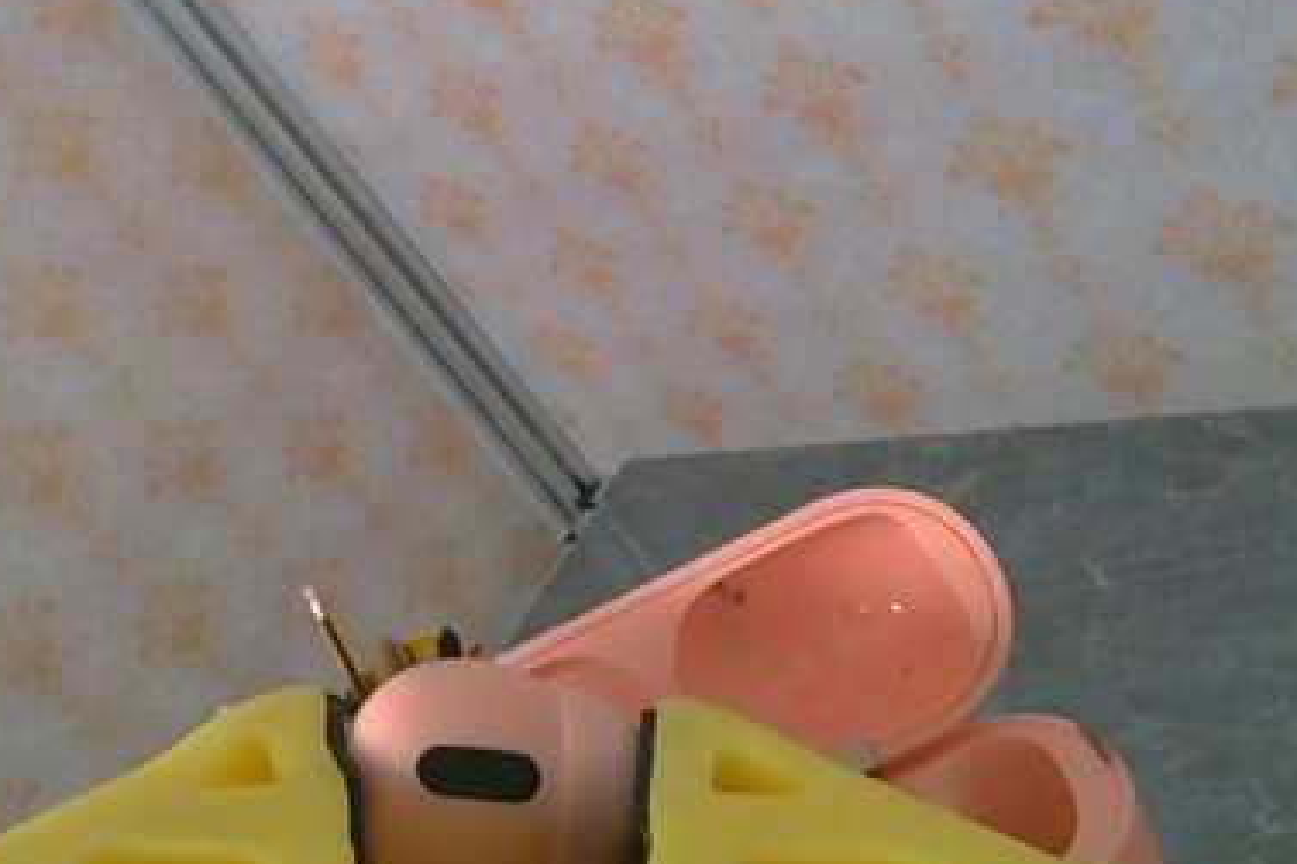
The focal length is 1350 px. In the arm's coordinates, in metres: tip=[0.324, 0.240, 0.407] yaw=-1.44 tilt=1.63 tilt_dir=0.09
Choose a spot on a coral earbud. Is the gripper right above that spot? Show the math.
Coral earbud: at (486, 783)
Where the gripper would land: (521, 777)
Offset right in the picture ≈ 0.003 m
Offset up in the picture ≈ -0.009 m
Picture right, in the arm's axes = (cos(yaw), sin(yaw)) = (cos(-1.44), sin(-1.44)) = (0.130, -0.991)
Picture up, in the arm's axes = (-sin(yaw), cos(yaw)) = (0.991, 0.130)
Move = offset right * picture right + offset up * picture up = 0.003 * (0.130, -0.991) + (-0.009) * (0.991, 0.130) = (-0.009, -0.004) m
Goal = tip + move = (0.324, 0.240) + (-0.009, -0.004) = (0.315, 0.236) m
Length of the move = sqrt((-0.009)^2 + (-0.004)^2) = 0.010 m
Lined up (within 0.02 m)? 0.010 < 0.02, so yes
